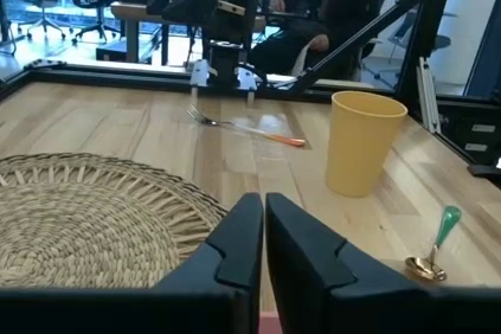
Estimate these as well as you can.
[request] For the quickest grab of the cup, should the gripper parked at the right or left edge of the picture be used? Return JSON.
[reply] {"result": "right"}
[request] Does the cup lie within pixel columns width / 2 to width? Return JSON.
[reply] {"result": "yes"}
